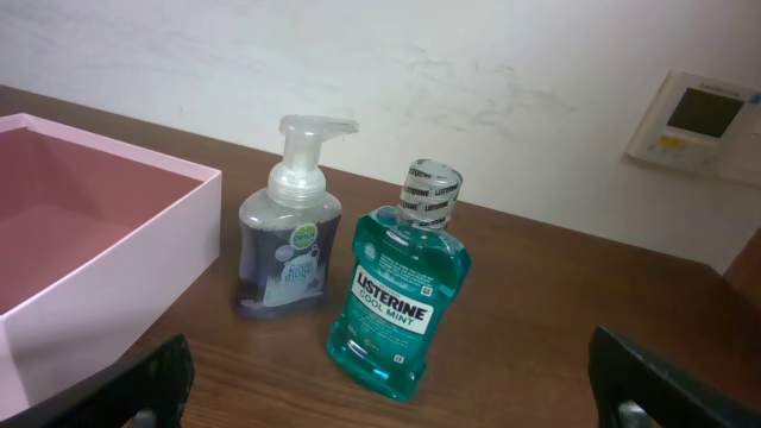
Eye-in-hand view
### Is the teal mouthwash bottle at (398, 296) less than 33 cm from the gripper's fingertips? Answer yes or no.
Yes.

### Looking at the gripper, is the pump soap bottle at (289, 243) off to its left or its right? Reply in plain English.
With the gripper as reference, the pump soap bottle at (289, 243) sits to the left.

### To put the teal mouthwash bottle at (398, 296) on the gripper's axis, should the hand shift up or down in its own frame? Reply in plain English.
To aim directly at the teal mouthwash bottle at (398, 296), the end effector must shift, in its own frame, down.

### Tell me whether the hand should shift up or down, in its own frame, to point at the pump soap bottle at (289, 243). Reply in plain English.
For pointing at the pump soap bottle at (289, 243), the required vertical shift in the gripper frame is down.

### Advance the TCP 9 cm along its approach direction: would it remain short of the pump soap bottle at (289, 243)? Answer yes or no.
Yes.

